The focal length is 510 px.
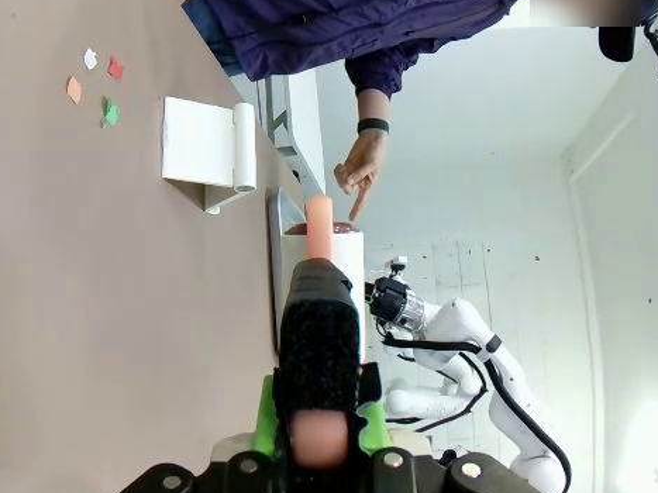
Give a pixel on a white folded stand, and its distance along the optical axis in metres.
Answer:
[202,141], 0.567 metres

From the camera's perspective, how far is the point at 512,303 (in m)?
3.907

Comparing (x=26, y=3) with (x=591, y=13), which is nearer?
(x=26, y=3)

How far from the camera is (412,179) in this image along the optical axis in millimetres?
4309

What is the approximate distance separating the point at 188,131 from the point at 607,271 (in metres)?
3.608

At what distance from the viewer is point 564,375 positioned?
365.8 centimetres

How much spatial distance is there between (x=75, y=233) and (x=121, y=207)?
3.32 inches

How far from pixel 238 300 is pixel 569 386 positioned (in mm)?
3653

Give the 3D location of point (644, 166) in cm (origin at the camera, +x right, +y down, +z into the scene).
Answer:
(198.4, -48.0, 275.7)

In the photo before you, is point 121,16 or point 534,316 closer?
point 121,16

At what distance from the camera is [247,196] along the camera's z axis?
33.85 inches

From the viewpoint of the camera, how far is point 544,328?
379.3 cm

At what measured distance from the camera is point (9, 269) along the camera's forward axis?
11.29 inches

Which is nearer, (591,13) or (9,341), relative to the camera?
(9,341)

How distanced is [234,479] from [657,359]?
3363mm

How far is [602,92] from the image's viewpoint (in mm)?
3184

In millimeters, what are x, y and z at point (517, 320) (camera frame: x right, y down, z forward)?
(1507, 585, 3866)

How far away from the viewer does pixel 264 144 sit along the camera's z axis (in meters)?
1.023

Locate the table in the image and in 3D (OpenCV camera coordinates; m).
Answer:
[11,285], at (-0.206, 0.026, 0.289)
